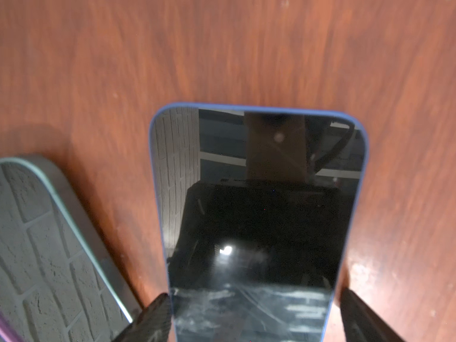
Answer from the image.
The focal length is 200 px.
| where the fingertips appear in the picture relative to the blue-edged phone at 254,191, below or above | below |
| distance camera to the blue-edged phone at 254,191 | 0.075 m |
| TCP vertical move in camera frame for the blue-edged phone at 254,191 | up |
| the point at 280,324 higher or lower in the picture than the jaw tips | lower |
